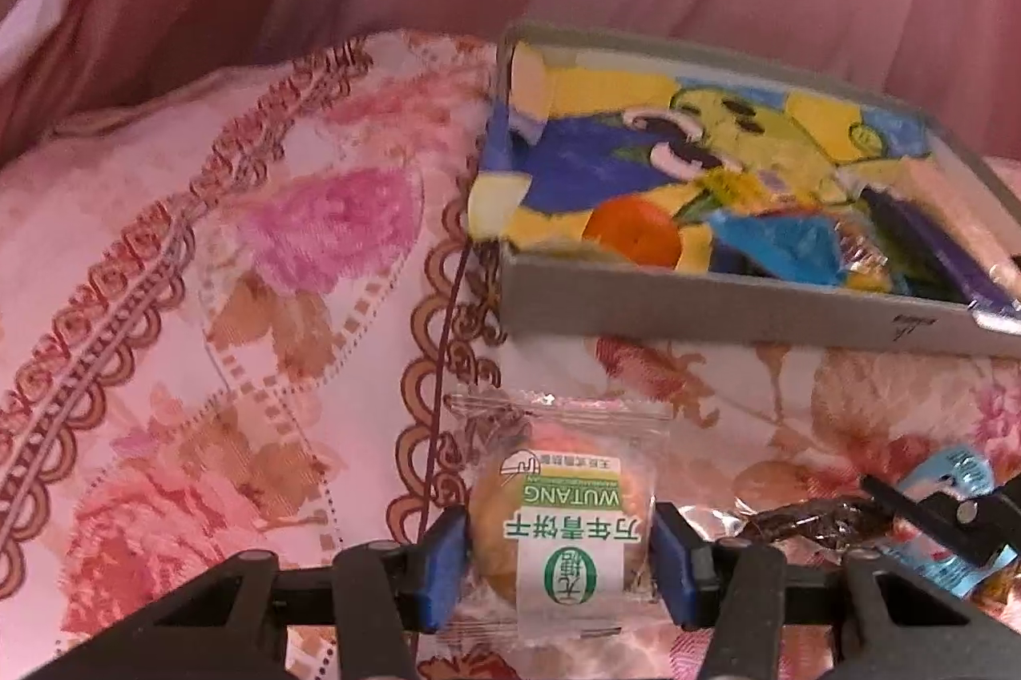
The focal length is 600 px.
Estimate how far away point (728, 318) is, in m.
0.217
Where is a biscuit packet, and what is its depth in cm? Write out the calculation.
Position in the image: (561, 476)
Edges: (469, 517), (650, 519)
Size in the image = √((650 - 469)² + (519 - 517)²) = 181 px
Actual size ≈ 4.3 cm
Depth = focal length × actual size / size in the image = 600 × 4.3 / 181 = 14.3 cm
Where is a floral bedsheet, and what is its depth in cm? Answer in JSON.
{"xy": [195, 331], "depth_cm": 22.0}
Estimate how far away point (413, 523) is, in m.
0.193
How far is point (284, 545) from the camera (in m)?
0.175
